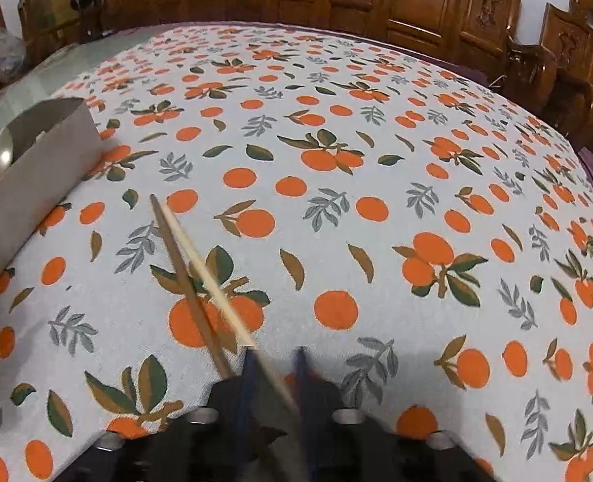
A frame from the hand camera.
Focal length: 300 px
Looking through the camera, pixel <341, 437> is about 6.9 centimeters away.
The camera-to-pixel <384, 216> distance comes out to 18.2 centimeters.
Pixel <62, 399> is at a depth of 10.0 centimeters.
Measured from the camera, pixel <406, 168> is 21.6 centimeters away.
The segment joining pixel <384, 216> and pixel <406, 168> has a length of 6.0 centimeters.
